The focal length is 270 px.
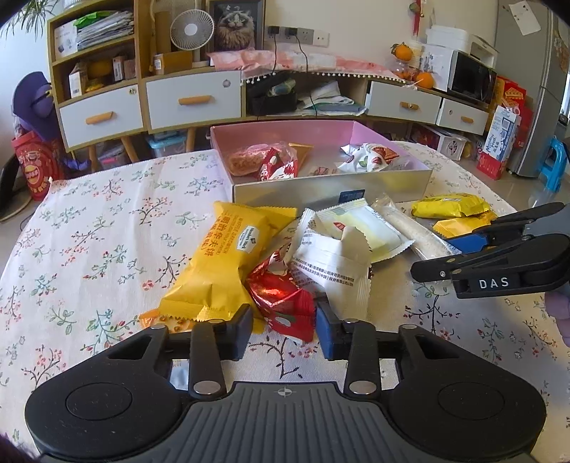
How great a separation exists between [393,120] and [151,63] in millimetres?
1104

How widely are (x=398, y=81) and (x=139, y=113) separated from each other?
112.1cm

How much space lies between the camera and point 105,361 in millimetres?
61

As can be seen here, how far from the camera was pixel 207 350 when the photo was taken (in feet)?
0.253

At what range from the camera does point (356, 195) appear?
276 millimetres

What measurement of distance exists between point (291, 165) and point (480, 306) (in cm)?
23.6

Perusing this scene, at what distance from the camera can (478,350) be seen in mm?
158

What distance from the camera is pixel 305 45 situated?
1.027 m

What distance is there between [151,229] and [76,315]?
120 mm

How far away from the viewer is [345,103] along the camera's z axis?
101.5cm

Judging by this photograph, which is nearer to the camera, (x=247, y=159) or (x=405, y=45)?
(x=247, y=159)

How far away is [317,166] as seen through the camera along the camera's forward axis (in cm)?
36.5

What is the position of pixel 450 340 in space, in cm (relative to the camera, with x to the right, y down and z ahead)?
(12.6, 7.2, 16.7)

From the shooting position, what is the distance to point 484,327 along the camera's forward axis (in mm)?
173

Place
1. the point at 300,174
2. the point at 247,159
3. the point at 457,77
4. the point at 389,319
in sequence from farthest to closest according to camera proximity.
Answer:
1. the point at 457,77
2. the point at 300,174
3. the point at 247,159
4. the point at 389,319

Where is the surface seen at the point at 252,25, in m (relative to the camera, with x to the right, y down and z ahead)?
(-0.152, -0.993, 0.880)

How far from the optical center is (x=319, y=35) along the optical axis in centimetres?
100.6

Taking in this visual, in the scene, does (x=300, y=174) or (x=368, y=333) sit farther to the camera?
(x=300, y=174)

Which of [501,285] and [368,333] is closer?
[368,333]

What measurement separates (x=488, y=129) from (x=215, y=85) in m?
1.600

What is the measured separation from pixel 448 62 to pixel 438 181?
1181 millimetres

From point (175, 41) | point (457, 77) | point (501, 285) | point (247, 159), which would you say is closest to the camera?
point (501, 285)

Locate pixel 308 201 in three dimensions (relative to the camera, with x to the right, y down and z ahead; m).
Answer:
(0.022, -0.045, 0.260)
